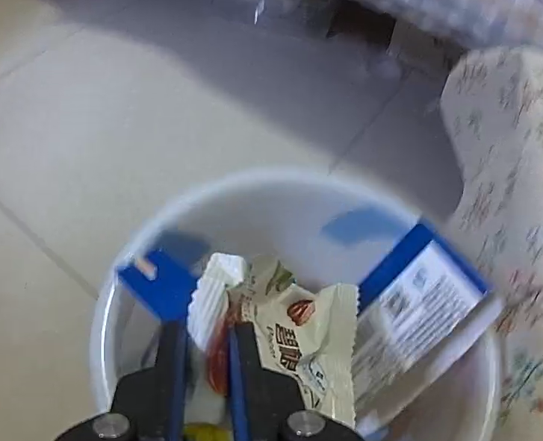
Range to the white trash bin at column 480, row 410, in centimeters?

18.1 centimeters

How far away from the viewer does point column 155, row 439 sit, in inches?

2.8 inches

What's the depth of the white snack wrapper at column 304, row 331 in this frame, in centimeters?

13.7 centimeters

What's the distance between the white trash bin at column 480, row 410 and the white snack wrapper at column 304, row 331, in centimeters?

11.0 centimeters

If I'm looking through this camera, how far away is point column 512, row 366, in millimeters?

198 millimeters

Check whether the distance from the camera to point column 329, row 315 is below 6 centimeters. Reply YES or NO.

NO

